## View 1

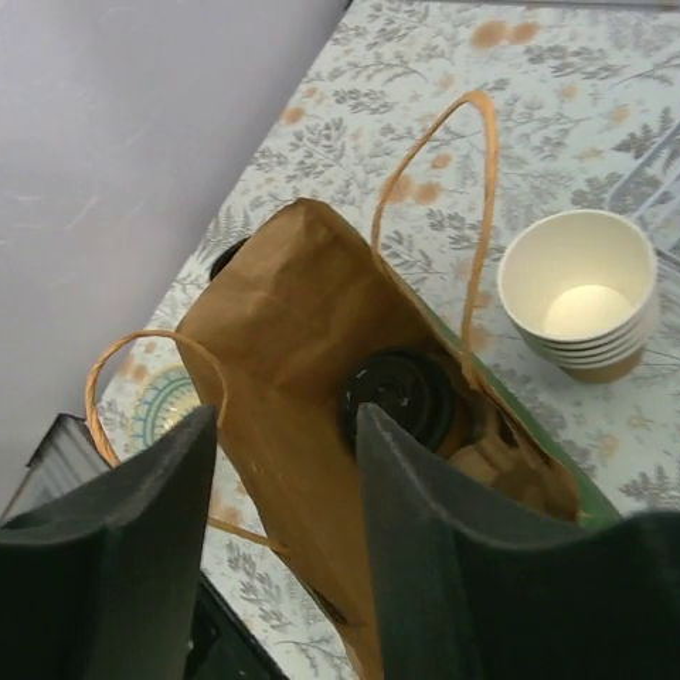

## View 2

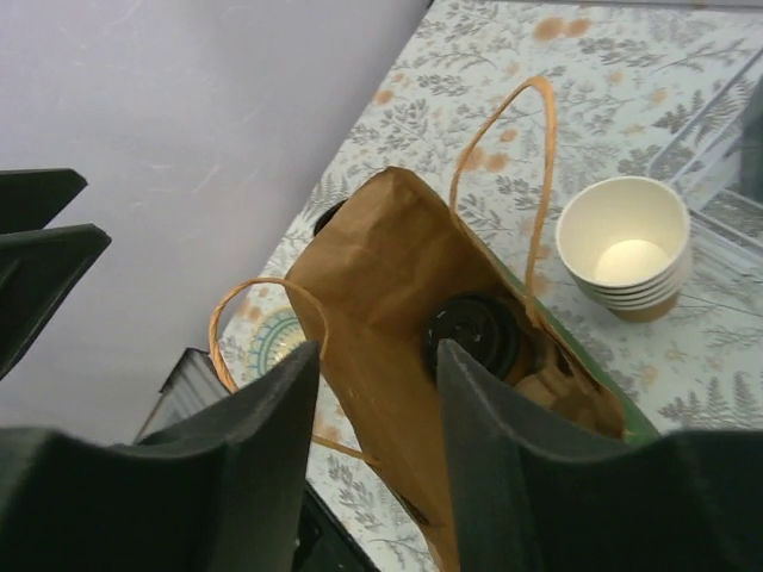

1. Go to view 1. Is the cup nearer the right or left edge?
right
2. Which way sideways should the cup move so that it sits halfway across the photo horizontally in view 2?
left
